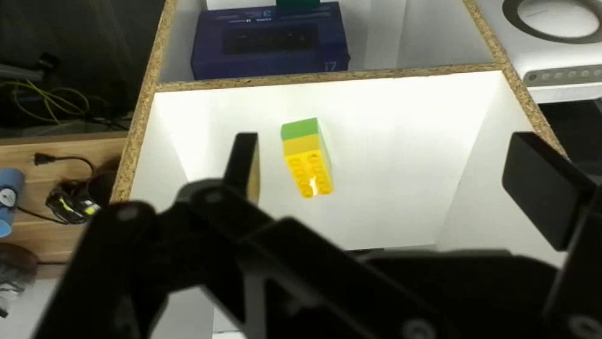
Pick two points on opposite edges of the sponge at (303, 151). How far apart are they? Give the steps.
Real span ~ 6.6 cm
Opposite edges: (297, 121), (314, 196)
Span in pixels = sqrt((314 - 297)**2 + (196 - 121)**2) = 77 px
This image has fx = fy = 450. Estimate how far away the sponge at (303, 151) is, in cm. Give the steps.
Distance = focal length * real span / span in pixels = 450 * 6.6 / 77 = 38.6 cm
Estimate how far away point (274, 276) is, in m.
0.09
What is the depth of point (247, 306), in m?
0.10
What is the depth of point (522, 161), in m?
0.15
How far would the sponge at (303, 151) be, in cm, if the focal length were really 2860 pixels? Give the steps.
Distance = focal length * real span / span in pixels = 2860 * 6.6 / 77 = 245.1 cm
